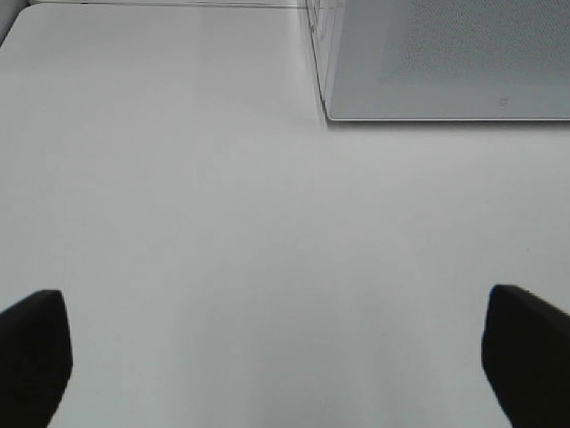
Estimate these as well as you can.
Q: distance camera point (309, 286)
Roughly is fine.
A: 0.40 m
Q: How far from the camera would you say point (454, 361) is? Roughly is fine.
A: 0.37 m
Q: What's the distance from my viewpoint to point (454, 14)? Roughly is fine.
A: 0.42 m
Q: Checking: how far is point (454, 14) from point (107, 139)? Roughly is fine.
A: 0.33 m
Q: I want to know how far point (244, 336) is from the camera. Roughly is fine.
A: 0.37 m
